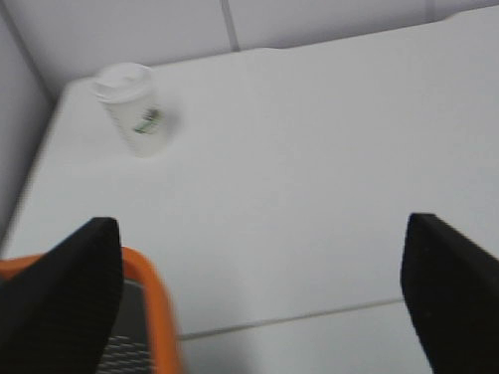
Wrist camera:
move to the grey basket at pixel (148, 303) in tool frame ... 6.5 cm left, then 13.5 cm down, then 13.7 cm forward
